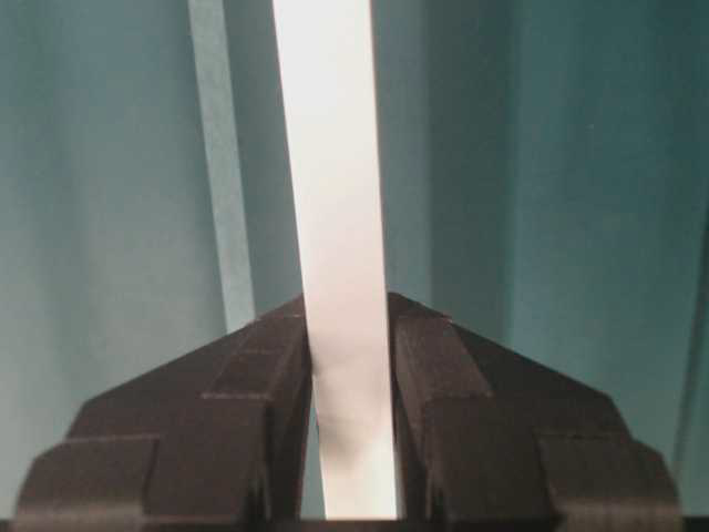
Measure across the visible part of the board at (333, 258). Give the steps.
True span ≈ 1.4 cm
Edge pixels: (300, 261), (383, 256)
Apparent span = √((383 - 300)² + (261 - 256)²) = 83 px
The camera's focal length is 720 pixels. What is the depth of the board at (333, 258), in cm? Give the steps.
Distance from the camera = focal length × true span / apparent span = 720 × 1.4 / 83 = 12.1 cm
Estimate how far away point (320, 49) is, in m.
0.11
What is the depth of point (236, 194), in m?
0.27
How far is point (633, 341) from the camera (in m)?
0.29
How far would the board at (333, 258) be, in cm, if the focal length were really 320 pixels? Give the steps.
Distance from the camera = focal length × true span / apparent span = 320 × 1.4 / 83 = 5.4 cm
